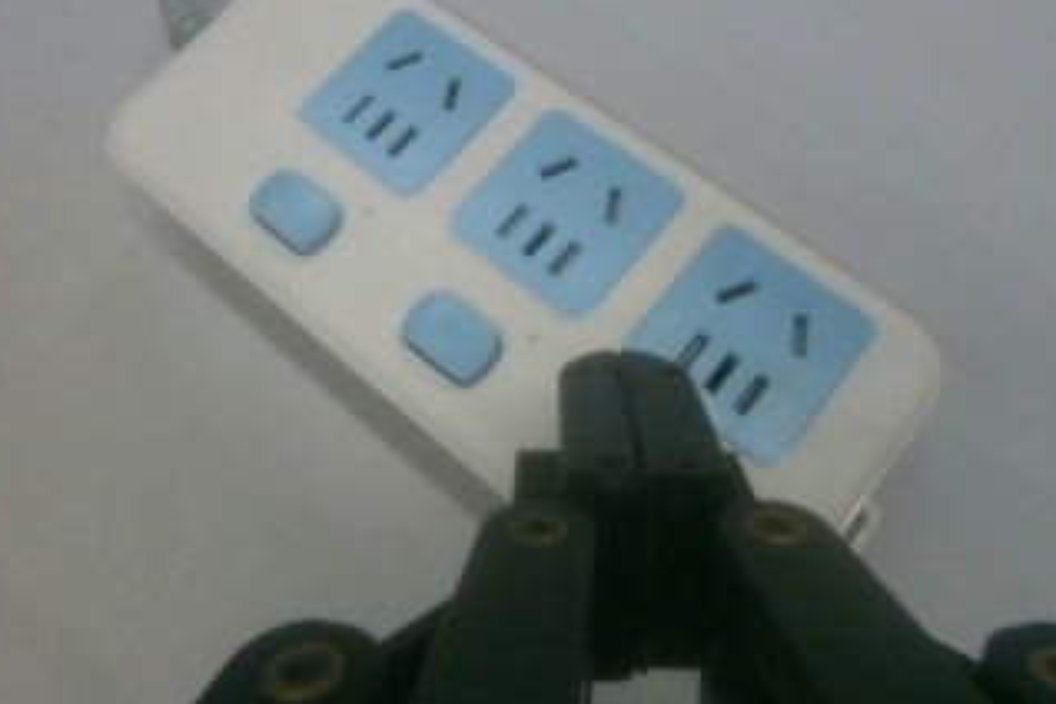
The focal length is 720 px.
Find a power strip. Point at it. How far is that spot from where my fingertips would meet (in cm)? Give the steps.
Where the fingertips would meet: at (610, 403), depth ≈ 11.2 cm
Power strip: at (473, 234), depth ≈ 13.7 cm
Forward = object depth - fingertip depth = 13.7 - 11.2 = 2.5 cm
Right of the fingertips ≈ -2.4 cm
Down from the fingertips ≈ -3.1 cm
Straight-line distance = √(forward² + right² + down²) = √(2.5² + (-2.4)² + (-3.1)²) = 4.6 cm
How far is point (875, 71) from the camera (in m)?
0.174
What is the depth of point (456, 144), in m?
0.143
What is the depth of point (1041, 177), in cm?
16.4
